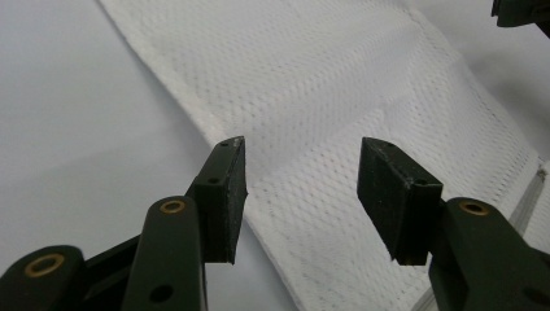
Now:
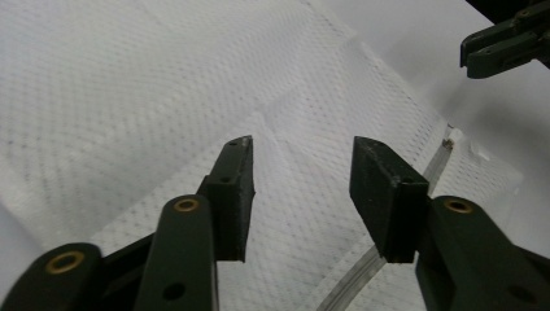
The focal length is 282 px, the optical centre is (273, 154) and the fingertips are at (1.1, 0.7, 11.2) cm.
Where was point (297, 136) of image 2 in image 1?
[408, 138]
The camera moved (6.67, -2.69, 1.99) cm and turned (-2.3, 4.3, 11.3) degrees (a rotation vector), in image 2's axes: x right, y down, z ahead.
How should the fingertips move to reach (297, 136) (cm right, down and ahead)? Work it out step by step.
In image 1: (408, 138)
Lens distortion: small
Without the rotation = (408, 138) rotated by (2.3, -4.3, -11.3) degrees = (377, 104)
Shift in x = 377 - 297 = 80 px
Pixels from centre = 377 - 273 = 104 px
Depth = (focal length * move right - pixels from centre * move ahead) / shift = (282 * 6.67 - 104 * 1.99) / 80 = (1880.94 - 206.96) / 80 = 1673.98 / 80 = 20.9 cm
Right of the camera = (x - centre x) * depth / focal length = (297 - 273) * 20.9 / 282 = 1.8 cm
Down from the camera = (y - centre y) * depth / focal length = (136 - 154) * 20.9 / 282 = -1.3 cm
From the fingertips = (right, down, depth) - fingertips = (1.8, -1.3, 20.9) - (1.1, 0.7, 11.2) = (0.7, -2.0, 9.7) cm
Is that point where the fingertips would close? no
